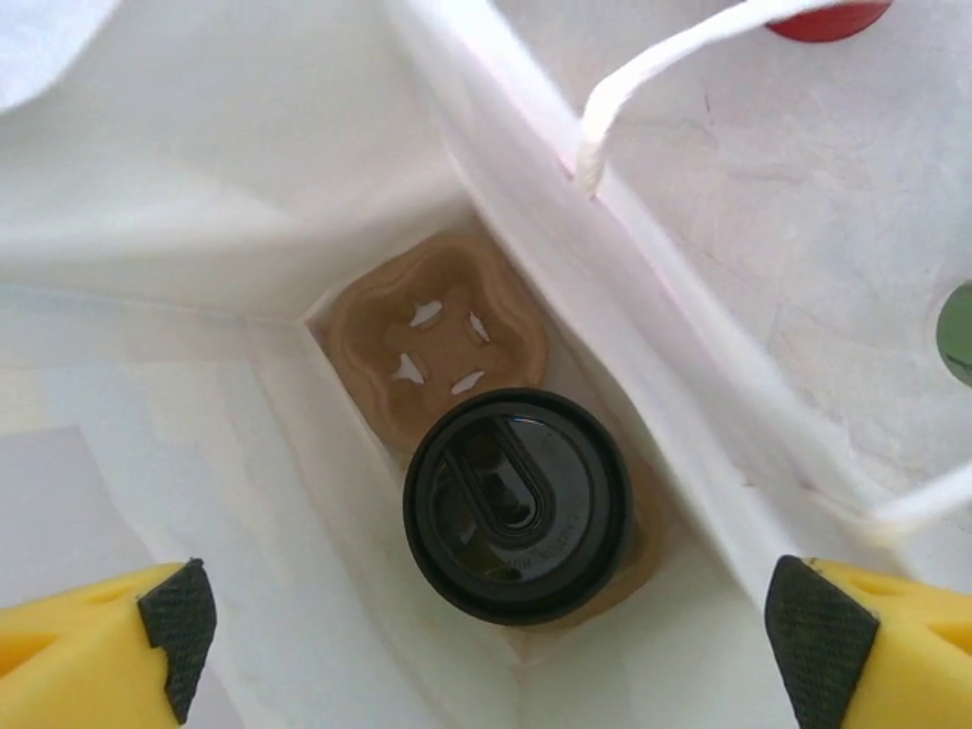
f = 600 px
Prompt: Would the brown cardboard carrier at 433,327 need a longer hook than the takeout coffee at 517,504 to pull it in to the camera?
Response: yes

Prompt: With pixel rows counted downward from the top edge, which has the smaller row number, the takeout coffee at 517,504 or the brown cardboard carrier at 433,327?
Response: the brown cardboard carrier

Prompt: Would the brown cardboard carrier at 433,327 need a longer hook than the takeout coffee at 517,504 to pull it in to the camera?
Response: yes

